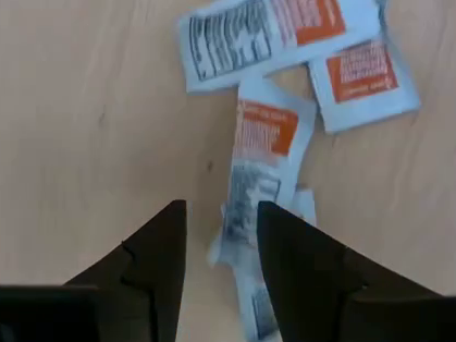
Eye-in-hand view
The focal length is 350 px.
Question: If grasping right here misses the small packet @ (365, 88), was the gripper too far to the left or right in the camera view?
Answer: left

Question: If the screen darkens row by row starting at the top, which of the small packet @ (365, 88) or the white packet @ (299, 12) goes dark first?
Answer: the white packet

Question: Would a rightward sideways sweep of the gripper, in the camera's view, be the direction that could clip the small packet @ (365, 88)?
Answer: yes

